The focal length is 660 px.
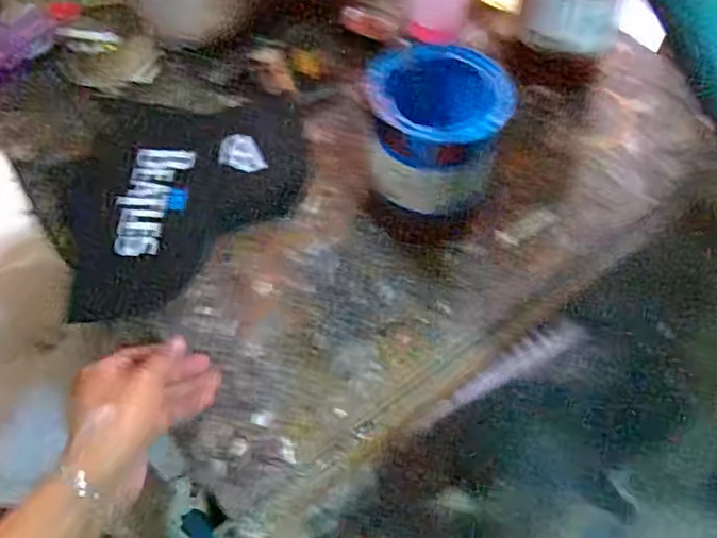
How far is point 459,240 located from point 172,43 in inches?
15.09

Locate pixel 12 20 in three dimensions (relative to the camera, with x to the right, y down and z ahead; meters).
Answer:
(-0.388, -0.278, 0.743)

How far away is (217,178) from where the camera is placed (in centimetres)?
61.3

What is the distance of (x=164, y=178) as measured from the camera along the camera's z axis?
605 mm

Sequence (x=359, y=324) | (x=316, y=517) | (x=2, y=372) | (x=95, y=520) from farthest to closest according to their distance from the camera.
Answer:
(x=2, y=372) → (x=359, y=324) → (x=316, y=517) → (x=95, y=520)

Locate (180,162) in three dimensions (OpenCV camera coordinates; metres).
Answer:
(-0.167, -0.100, 0.622)

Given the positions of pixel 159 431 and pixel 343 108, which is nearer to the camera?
pixel 159 431

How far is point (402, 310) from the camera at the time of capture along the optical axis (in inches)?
22.40

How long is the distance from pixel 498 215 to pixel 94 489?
16.16 inches

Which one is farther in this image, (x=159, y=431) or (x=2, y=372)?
(x=2, y=372)

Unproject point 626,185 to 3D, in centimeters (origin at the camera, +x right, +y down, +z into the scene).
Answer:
(25.8, -8.0, 63.9)

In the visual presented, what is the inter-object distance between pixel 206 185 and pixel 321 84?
18.2cm

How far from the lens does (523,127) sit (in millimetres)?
700

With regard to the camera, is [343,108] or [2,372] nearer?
[343,108]

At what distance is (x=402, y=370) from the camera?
0.538m

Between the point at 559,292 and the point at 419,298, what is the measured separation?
12.5 cm

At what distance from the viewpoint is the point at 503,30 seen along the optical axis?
0.724 meters

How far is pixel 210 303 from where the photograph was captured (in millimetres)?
568

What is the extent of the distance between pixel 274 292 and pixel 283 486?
16.3 centimetres

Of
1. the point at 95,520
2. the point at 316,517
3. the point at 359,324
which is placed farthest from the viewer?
the point at 359,324

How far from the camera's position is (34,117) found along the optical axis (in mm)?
676

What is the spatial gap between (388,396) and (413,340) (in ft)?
0.175

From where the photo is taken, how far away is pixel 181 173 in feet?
2.008
